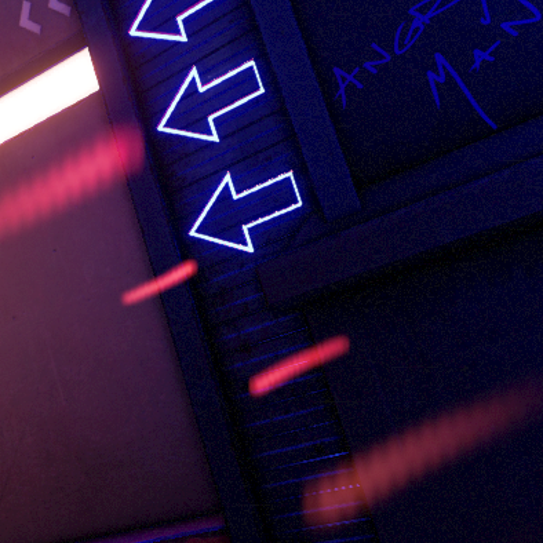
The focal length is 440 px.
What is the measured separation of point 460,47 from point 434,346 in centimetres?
310

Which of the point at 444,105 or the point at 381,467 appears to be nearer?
the point at 381,467

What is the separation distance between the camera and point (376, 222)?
4.35 m

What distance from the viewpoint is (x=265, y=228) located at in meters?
5.28

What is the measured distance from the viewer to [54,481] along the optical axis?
6.04 metres

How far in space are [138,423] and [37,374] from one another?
6.11 feet

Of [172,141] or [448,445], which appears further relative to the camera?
[172,141]

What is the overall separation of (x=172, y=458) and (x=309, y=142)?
4.39m

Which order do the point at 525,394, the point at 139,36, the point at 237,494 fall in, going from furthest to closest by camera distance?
the point at 139,36 > the point at 237,494 > the point at 525,394

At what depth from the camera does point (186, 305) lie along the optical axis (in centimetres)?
516

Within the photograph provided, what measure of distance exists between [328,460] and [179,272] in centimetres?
275

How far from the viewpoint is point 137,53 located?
5.98 meters

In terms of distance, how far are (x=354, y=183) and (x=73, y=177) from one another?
14.1 ft

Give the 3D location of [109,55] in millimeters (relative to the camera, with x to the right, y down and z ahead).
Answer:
(-2117, -2746, 5796)

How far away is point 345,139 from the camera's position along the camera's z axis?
207 inches

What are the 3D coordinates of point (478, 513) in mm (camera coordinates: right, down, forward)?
(1886, 2243, 4095)

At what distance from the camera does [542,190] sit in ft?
13.4

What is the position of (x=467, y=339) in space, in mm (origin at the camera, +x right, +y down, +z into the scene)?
(1795, 663, 4307)

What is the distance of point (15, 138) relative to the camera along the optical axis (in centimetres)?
683

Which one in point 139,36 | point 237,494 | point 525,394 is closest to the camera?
point 525,394

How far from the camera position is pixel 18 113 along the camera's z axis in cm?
729

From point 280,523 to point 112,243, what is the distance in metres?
4.39

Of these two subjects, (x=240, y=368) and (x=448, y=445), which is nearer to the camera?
(x=448, y=445)
